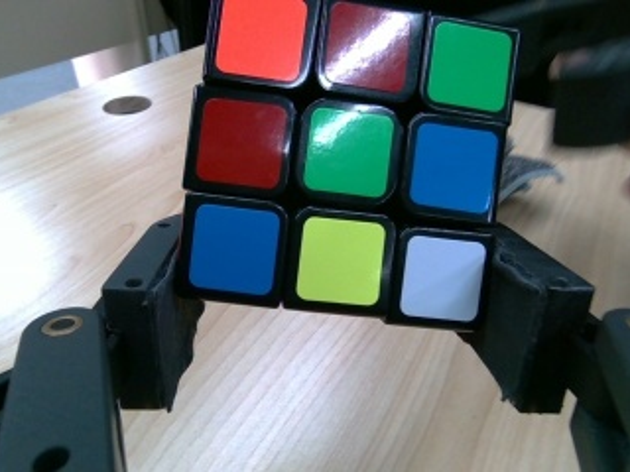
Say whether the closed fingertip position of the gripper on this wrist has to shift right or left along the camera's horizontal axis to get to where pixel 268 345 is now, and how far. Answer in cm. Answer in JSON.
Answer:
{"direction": "left", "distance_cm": 2.3}

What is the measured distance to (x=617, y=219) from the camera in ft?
1.033

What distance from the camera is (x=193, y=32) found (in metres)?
1.384

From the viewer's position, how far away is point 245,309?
22.7 cm

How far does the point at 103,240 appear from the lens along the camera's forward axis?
26.2 cm

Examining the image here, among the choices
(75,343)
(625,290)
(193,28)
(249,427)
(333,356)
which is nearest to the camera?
(75,343)

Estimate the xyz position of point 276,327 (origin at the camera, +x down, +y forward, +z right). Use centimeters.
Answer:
(4.7, 22.0, -2.0)

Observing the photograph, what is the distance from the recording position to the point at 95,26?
152.8 centimetres

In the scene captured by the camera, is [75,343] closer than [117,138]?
Yes

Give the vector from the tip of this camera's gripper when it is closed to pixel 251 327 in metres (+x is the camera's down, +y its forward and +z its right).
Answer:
(0.040, 0.105, -0.033)

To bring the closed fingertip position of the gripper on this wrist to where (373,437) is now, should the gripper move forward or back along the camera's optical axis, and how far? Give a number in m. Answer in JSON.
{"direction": "forward", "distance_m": 0.066}

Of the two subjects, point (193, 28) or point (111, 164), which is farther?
point (193, 28)

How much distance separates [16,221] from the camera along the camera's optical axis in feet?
0.892

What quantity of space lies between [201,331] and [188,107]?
0.950ft

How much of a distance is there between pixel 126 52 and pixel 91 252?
1.789 meters

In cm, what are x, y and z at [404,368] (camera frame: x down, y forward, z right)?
(6.3, 20.7, 4.2)

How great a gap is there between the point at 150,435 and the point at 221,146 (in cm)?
14.5

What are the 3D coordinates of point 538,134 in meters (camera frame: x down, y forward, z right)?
(-0.094, 0.413, 0.206)

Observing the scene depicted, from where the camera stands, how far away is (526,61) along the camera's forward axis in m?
0.171

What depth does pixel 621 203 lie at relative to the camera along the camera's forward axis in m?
0.330

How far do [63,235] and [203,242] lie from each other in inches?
9.15

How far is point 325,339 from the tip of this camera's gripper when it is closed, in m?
0.112

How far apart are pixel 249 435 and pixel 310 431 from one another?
2.6 centimetres

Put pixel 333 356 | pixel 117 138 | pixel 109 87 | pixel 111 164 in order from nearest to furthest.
pixel 333 356
pixel 111 164
pixel 117 138
pixel 109 87

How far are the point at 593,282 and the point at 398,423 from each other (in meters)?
0.158

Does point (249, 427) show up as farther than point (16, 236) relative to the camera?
No

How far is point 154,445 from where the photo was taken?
16.9cm
